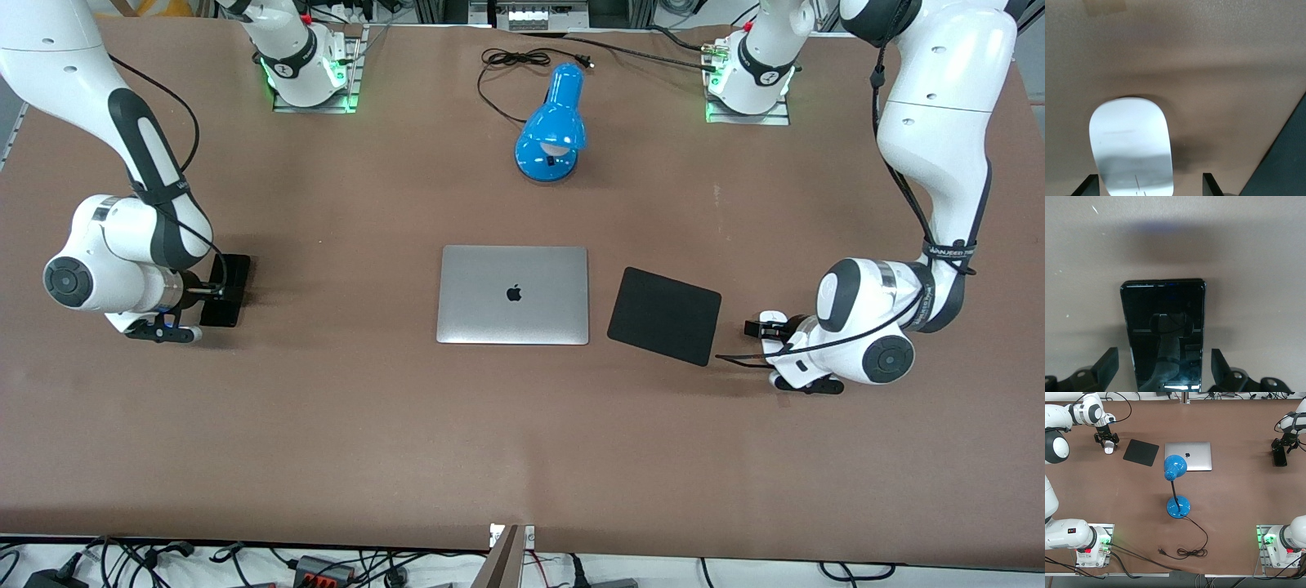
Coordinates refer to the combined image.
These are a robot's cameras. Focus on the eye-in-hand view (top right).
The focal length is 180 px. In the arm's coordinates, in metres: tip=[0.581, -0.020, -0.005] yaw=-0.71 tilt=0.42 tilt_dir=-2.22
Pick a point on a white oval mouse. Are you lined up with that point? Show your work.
White oval mouse: at (1133, 150)
Spot straight below the gripper: (1151, 177)
Offset right in the picture ≈ -0.012 m
Offset up in the picture ≈ 0.041 m
Picture right, in the arm's axes = (cos(yaw), sin(yaw)) = (cos(-0.71), sin(-0.71)) = (0.758, -0.652)
Picture up, in the arm's axes = (-sin(yaw), cos(yaw)) = (0.652, 0.758)
Move = offset right × picture right + offset up × picture up = -0.012 × (0.758, -0.652) + 0.041 × (0.652, 0.758) = (0.018, 0.039) m
New position = tip + move = (0.581, -0.020) + (0.018, 0.039) = (0.599, 0.019) m
Length of the move = √(0.018² + 0.039²) = 0.043 m
Lined up (within 0.02 m)? 0.043 ≥ 0.02, so no
